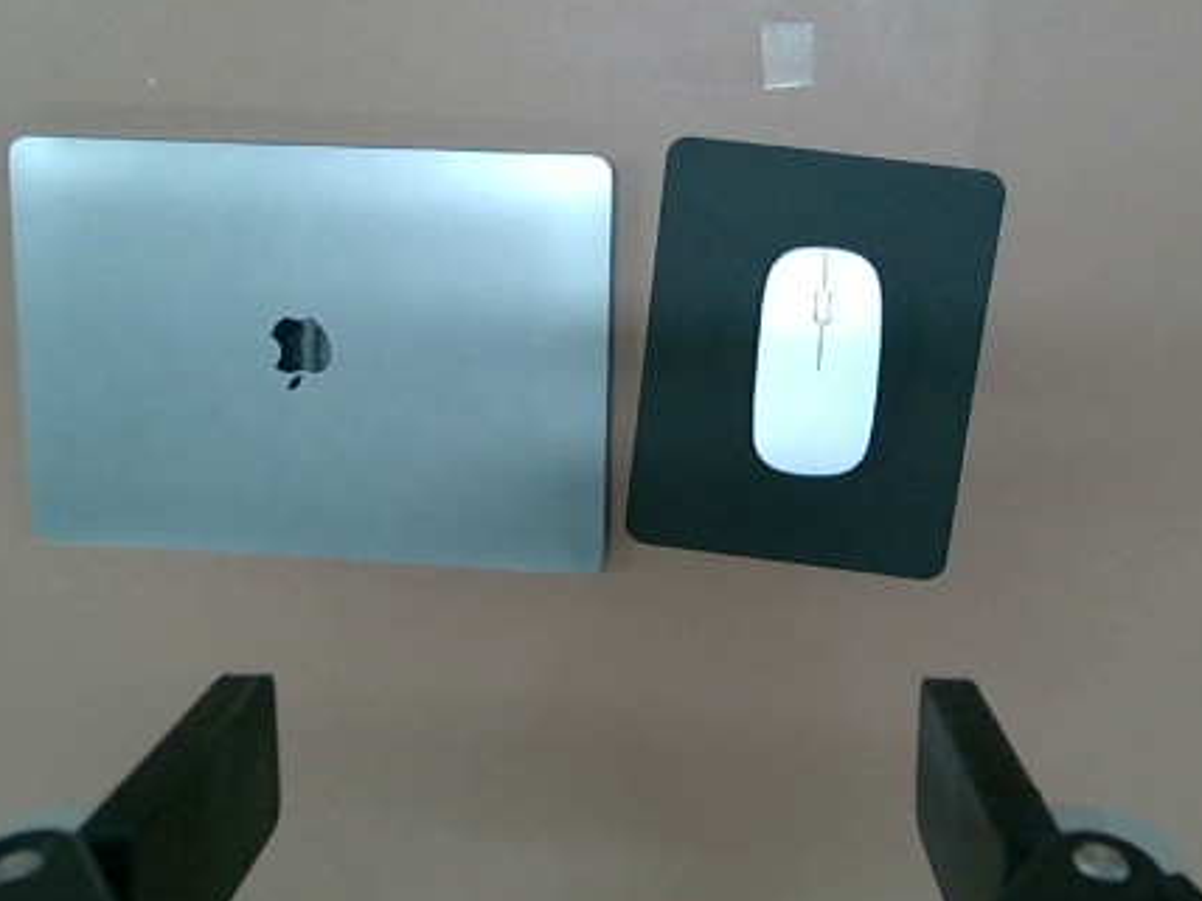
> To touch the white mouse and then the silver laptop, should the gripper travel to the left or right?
left
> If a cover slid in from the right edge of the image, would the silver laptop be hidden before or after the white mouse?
after
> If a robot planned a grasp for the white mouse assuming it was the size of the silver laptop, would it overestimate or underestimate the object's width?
overestimate
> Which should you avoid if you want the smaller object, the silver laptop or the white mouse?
the silver laptop
